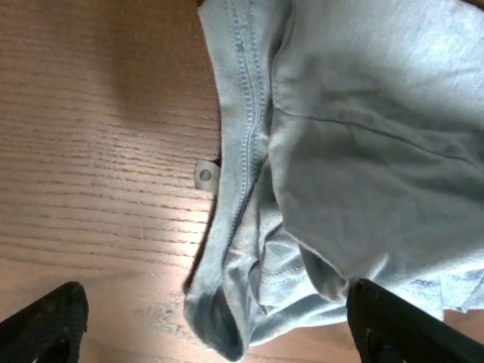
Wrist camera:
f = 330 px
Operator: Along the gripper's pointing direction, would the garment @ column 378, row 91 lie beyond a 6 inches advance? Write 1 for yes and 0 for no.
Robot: 0
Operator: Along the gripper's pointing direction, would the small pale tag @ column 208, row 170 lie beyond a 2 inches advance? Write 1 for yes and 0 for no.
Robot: 1
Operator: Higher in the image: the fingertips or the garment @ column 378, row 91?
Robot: The garment @ column 378, row 91 is higher in the image.
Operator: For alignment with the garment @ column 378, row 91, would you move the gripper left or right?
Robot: Right for the garment @ column 378, row 91.
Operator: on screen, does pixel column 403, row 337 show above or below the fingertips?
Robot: In the 2D image, pixel column 403, row 337 is below the fingertips.
